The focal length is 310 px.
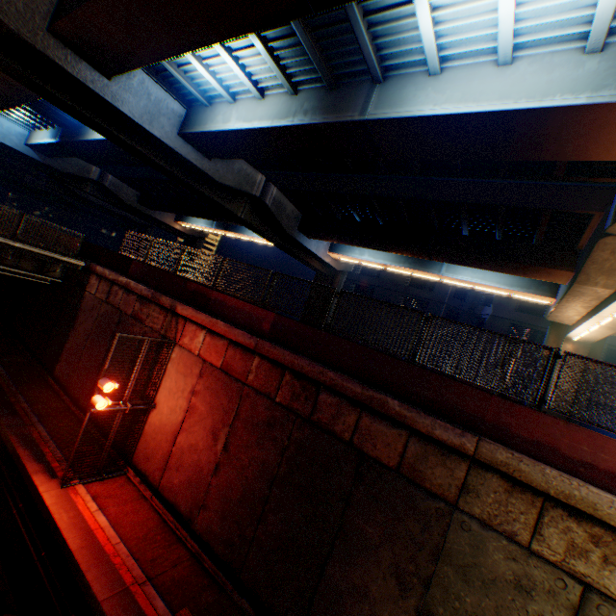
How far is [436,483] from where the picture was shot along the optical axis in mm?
6297

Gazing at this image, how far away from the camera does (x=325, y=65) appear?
10.1m

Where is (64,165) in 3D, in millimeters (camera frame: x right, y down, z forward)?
(-25620, -15068, 32469)

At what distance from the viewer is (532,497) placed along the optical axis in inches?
217

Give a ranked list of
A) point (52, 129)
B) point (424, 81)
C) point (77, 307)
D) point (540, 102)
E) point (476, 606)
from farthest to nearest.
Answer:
1. point (52, 129)
2. point (77, 307)
3. point (424, 81)
4. point (540, 102)
5. point (476, 606)

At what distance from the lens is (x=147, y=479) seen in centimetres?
1068

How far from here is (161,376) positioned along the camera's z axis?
11469mm

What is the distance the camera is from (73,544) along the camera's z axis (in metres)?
7.76

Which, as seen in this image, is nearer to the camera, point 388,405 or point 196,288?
point 388,405

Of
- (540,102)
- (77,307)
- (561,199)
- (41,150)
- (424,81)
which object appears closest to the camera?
(540,102)

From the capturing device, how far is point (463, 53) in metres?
8.20

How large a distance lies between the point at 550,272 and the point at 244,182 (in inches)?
713

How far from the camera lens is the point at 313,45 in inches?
367

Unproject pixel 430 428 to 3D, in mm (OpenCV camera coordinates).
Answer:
(2554, 2514, 6410)

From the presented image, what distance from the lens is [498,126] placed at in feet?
27.0

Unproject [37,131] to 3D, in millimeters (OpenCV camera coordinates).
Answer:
(-25277, -16477, 28734)

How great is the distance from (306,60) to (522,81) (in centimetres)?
661

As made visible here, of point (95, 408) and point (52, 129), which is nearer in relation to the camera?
point (95, 408)

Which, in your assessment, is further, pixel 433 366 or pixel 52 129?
pixel 52 129

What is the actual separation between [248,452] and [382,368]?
15.1 ft

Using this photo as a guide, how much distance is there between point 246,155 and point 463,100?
10189 mm

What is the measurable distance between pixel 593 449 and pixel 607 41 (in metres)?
8.68

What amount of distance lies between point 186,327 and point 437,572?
9.81 meters
